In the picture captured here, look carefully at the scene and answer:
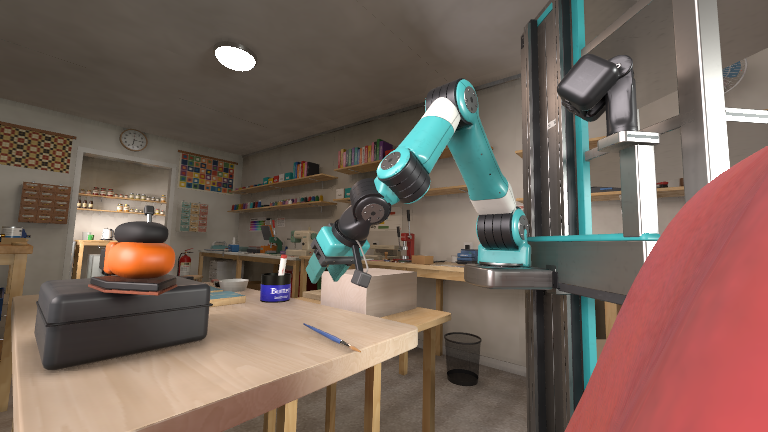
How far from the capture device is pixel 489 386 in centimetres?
207.5

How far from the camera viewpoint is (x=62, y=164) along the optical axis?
3.684 m

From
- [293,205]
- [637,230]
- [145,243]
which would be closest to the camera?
[145,243]

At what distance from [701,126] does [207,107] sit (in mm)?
3918

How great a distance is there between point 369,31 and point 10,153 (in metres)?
4.264

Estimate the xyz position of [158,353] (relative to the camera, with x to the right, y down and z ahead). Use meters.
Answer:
(-0.351, 0.214, 0.478)

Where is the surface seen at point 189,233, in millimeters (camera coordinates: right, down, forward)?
(-2977, 268, 4708)

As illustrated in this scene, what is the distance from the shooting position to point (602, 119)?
209.1 cm

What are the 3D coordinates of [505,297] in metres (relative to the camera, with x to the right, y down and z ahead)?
(0.945, 0.634, 2.392)

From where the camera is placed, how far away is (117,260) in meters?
0.439

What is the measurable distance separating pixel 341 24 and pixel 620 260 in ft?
6.733

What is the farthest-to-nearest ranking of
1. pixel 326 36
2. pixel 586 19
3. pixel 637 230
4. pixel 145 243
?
pixel 326 36 → pixel 586 19 → pixel 637 230 → pixel 145 243

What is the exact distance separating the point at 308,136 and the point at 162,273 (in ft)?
13.002

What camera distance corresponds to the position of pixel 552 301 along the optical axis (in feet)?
2.743

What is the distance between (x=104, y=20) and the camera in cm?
202.9

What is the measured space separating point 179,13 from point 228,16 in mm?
304

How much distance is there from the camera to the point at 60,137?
3680 millimetres

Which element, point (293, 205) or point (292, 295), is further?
point (293, 205)

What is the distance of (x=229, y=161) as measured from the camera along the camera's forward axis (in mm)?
5197

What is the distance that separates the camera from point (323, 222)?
3863mm

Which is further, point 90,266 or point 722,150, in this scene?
point 90,266

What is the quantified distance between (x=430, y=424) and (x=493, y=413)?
1009 millimetres

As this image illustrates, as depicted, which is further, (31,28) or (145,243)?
(31,28)
